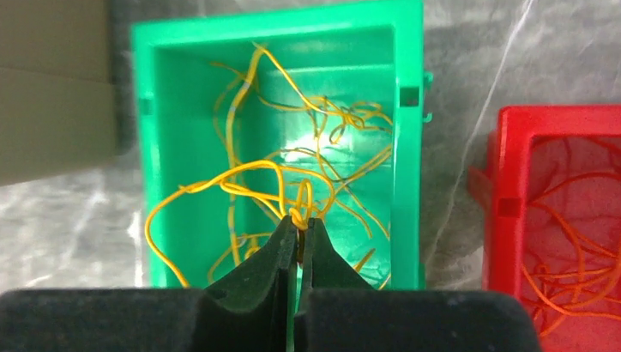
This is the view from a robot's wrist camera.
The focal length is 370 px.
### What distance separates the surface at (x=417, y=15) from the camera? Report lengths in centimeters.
12.7 cm

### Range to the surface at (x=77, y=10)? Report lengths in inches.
8.5 in

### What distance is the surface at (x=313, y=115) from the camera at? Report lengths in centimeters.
21.7 cm

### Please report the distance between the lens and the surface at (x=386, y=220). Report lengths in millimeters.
214 mm

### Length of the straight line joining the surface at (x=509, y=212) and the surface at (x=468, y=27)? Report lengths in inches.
4.5 in

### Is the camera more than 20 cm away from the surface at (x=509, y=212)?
no

